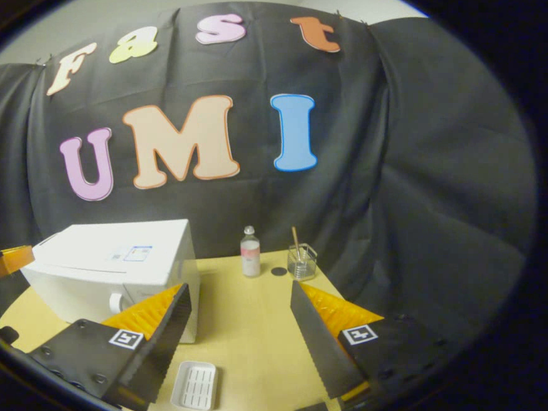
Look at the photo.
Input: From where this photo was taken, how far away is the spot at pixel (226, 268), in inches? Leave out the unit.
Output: 26.0
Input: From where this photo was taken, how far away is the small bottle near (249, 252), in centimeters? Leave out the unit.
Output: 58.5
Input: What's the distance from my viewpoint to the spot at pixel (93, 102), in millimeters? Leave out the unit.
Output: 409
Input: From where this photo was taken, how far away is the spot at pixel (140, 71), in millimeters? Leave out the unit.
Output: 430
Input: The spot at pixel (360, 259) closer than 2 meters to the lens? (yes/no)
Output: yes
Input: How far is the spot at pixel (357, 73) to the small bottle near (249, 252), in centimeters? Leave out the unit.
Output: 89.8
